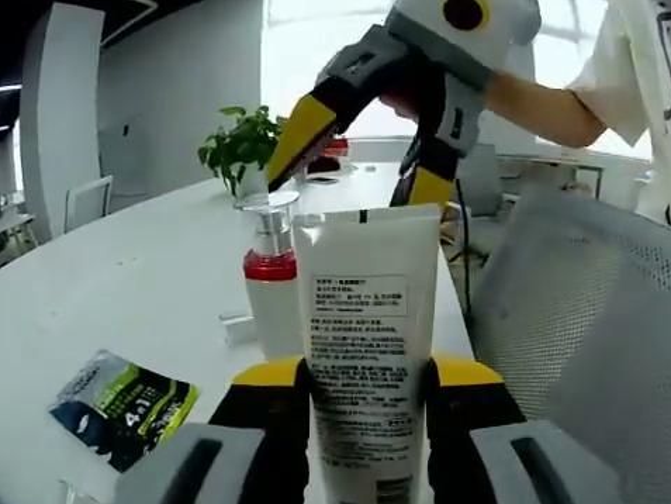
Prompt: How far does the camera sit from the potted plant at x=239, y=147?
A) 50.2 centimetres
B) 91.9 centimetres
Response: B) 91.9 centimetres

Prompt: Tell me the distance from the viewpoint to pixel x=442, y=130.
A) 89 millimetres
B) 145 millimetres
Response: B) 145 millimetres

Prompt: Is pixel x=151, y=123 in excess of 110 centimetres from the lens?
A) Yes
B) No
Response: A) Yes

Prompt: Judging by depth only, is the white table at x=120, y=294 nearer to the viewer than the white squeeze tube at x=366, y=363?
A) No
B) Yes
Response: A) No

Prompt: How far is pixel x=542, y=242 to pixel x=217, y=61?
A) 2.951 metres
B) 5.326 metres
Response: A) 2.951 metres

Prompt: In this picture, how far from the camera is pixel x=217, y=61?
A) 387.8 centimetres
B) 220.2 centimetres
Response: B) 220.2 centimetres

